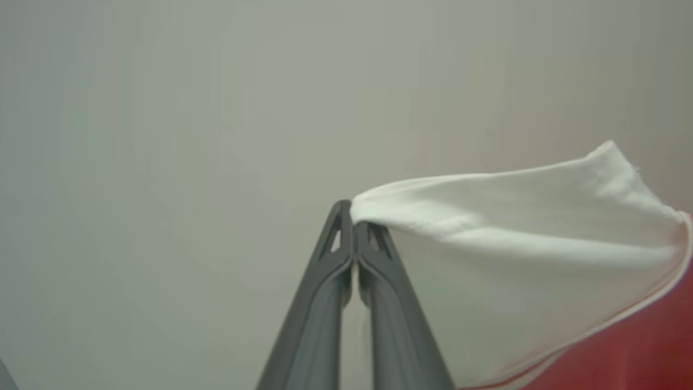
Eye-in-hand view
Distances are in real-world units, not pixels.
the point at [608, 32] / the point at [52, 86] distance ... 47.3 cm
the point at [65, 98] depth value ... 27.9 cm
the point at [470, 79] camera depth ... 25.3 cm
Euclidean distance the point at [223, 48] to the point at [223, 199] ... 13.4 cm
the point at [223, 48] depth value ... 28.1 cm
